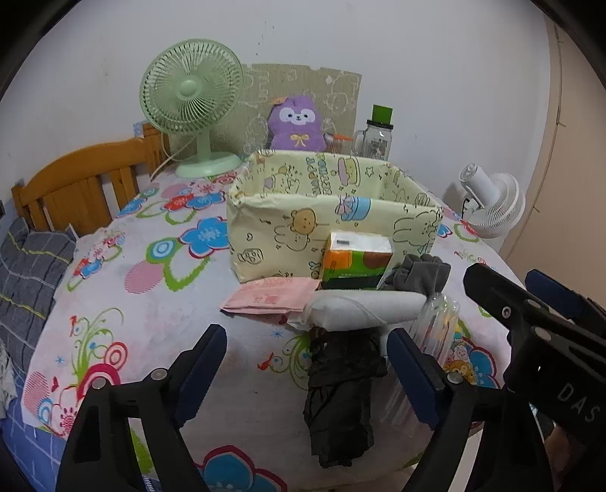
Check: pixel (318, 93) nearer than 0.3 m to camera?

No

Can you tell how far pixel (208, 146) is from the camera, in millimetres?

About 482 mm

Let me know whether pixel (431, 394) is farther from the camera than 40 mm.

Yes

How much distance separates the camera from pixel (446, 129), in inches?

About 24.3 in

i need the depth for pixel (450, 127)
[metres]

About 0.611 m

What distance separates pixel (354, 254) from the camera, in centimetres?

About 17.2 cm

